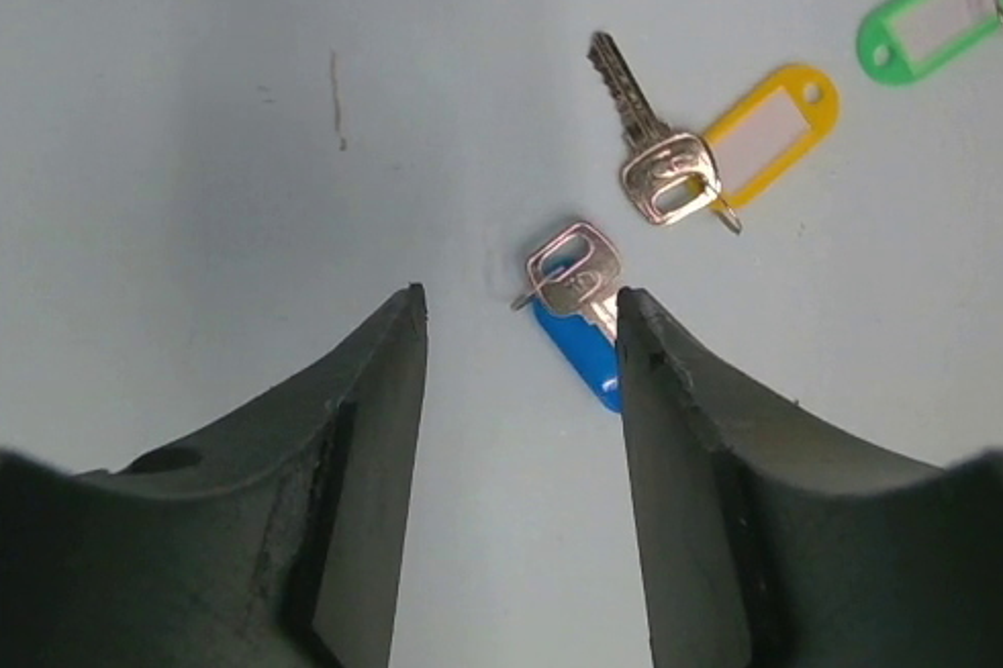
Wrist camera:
If this photo were flipped top to bottom, which half would the yellow tag located at (785,115) appear in, right or left?
(1) right (2) left
1
If the image is cropped to the columns between its left edge and the blue-tagged key located at (572,272)'s center, is the green-tagged key located at (971,1)'s center inside the crop?
(1) yes (2) no
2
From which side should air be blown at the yellow tag located at (785,115) to move it away from the photo's middle, left or right?
(1) right (2) left
2
After turning this image a quarter turn counterclockwise, is the green-tagged key located at (971,1) above or below the blue-tagged key located at (572,272)?
(1) below (2) above
2
